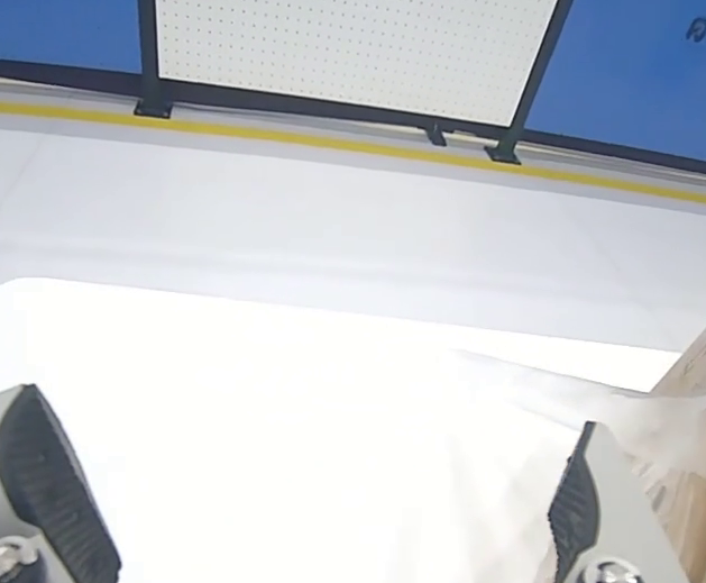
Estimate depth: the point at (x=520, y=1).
220.4 cm.

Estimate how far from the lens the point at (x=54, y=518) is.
8.8 cm.

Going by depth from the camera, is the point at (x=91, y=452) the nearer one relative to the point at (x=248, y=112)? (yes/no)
Yes.

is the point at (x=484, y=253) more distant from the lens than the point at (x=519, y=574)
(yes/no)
Yes.

